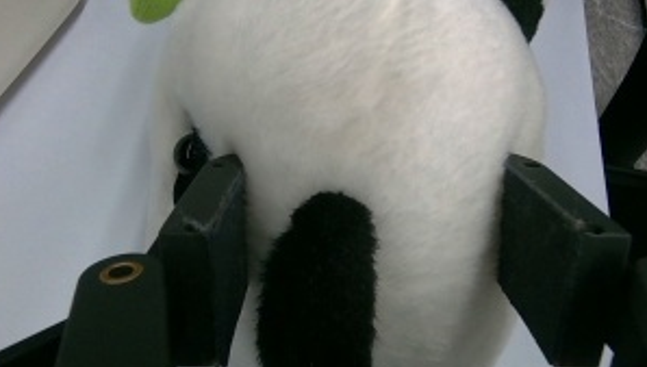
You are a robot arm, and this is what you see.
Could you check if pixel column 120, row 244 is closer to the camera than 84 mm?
No.
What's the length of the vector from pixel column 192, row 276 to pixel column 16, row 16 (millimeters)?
214 mm.
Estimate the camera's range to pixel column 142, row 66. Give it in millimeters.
244 mm.
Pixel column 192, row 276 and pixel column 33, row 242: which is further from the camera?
Pixel column 33, row 242.
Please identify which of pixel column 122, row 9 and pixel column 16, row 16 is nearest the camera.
Pixel column 16, row 16.
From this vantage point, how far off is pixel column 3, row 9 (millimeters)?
207 mm.
